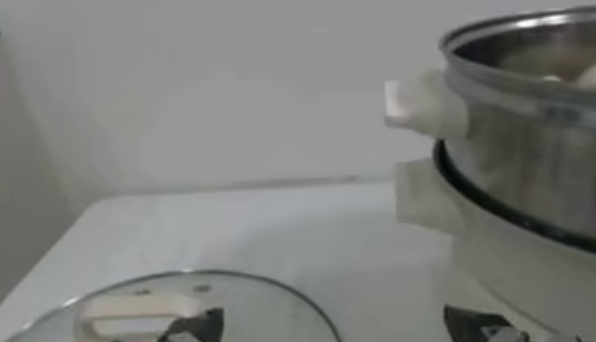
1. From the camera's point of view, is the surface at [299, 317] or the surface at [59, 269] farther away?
The surface at [59, 269]
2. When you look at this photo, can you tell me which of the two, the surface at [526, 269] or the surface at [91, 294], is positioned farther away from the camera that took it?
The surface at [91, 294]
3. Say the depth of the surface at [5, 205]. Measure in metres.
0.745 meters
